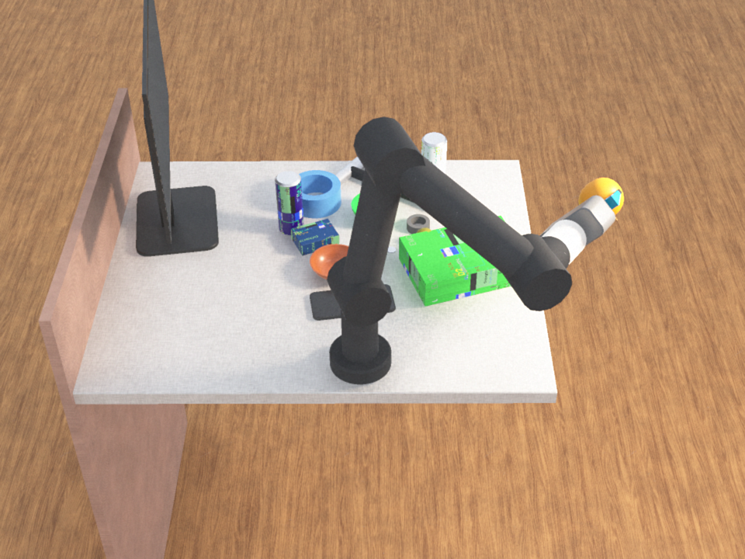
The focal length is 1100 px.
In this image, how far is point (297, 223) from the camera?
2.278 meters

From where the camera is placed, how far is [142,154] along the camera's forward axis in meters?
4.120

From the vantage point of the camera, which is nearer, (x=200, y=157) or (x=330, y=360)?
(x=330, y=360)

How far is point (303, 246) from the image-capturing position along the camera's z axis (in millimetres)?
2233

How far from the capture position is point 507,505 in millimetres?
2883

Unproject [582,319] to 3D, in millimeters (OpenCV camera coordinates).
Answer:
(654, 125, 3419)

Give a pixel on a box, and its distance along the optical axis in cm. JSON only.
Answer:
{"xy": [314, 236], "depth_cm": 225.1}

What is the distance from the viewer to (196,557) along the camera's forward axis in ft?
9.094

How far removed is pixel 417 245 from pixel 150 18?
0.680 metres

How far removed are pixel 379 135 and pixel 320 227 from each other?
1.941 feet

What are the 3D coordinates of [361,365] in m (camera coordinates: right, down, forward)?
(-0.020, 0.153, 1.962)

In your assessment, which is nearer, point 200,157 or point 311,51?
point 200,157

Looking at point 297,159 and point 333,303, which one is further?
point 297,159

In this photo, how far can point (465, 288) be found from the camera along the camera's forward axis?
2132 mm

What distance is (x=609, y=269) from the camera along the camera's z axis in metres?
3.596

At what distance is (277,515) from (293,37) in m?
2.549

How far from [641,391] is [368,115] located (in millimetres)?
1687

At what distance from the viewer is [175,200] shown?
2378mm
